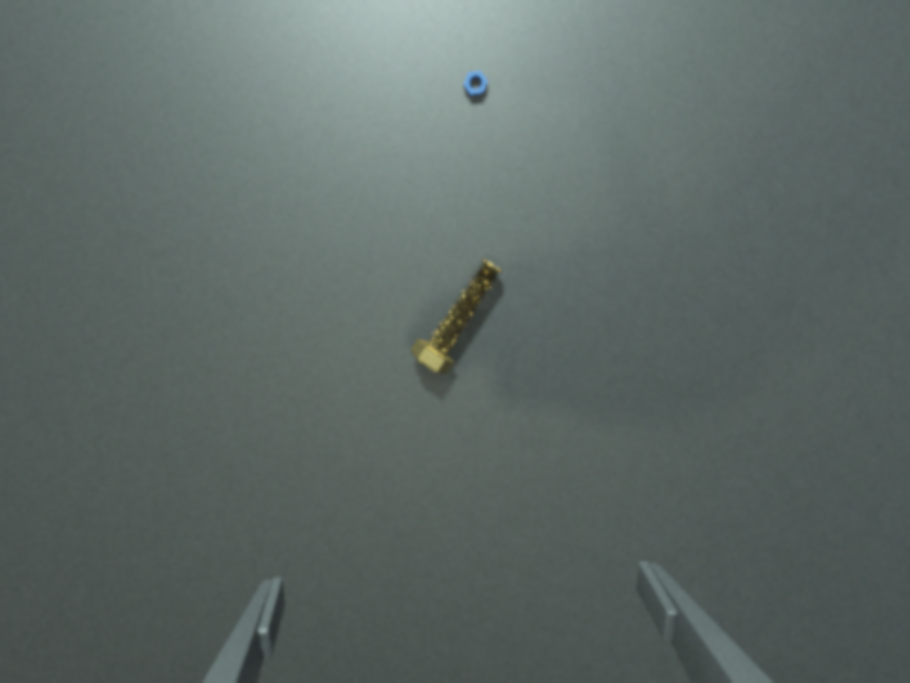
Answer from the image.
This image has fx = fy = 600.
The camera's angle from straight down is 8 degrees.
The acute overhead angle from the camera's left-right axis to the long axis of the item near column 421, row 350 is 57 degrees.
